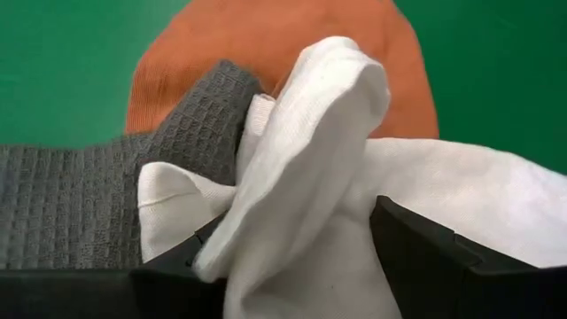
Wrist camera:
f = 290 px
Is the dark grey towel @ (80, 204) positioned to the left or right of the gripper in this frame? left
